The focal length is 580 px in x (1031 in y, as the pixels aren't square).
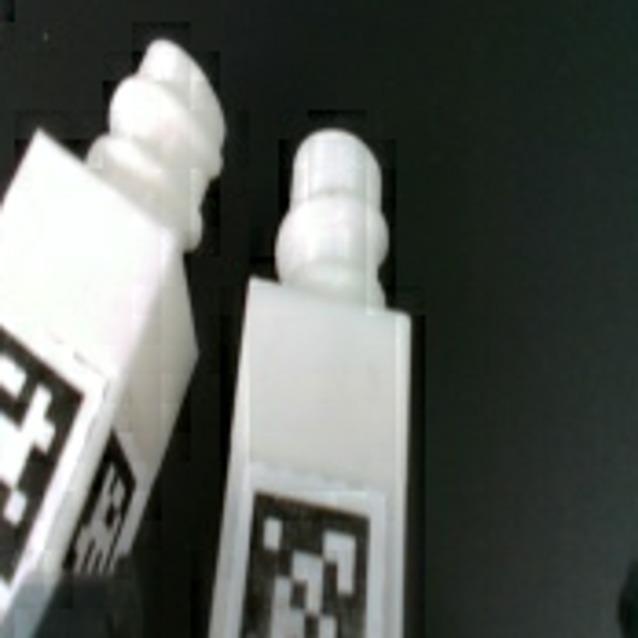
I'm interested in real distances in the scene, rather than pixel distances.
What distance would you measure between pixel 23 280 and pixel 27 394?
0.013 meters

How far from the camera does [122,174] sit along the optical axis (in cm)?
11.8

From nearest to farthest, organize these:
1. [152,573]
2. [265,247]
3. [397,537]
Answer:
1. [397,537]
2. [152,573]
3. [265,247]

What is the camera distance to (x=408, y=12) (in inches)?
6.60

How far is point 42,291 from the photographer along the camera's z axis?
10.4 cm

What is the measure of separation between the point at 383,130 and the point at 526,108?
42 mm

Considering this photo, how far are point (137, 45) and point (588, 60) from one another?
128 mm

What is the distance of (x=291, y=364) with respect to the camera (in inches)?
4.04

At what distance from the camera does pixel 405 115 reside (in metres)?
0.158

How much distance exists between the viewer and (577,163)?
0.517ft

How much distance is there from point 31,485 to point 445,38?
0.125 m

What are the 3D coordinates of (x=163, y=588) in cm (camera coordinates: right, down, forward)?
(-3.2, 3.1, 12.2)

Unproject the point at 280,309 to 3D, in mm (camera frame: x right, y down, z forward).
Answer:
(-7, -1, 105)

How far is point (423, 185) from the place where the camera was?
15.3 cm

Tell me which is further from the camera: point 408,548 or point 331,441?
point 408,548

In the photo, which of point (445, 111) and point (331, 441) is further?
point (445, 111)

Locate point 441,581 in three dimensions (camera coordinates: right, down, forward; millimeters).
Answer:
(27, 32, 126)

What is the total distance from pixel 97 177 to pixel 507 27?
118mm

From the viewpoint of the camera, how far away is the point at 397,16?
0.167 metres

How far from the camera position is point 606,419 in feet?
0.453

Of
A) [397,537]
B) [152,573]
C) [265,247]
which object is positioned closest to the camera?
[397,537]

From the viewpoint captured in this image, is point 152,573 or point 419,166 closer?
point 152,573
